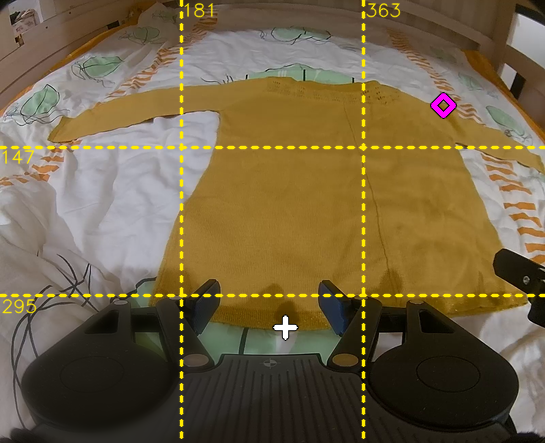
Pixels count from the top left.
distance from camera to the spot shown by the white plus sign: 20 cm
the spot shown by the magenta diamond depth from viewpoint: 42 cm
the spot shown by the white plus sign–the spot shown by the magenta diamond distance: 56 cm
